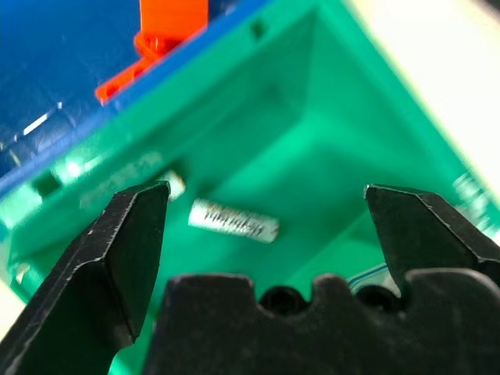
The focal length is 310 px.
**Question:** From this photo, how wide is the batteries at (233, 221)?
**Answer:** Roughly 1.5 centimeters.

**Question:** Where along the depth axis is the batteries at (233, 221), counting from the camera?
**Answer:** I'd say 17.5 centimeters.

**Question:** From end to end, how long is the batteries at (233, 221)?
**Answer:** close to 5.2 centimeters

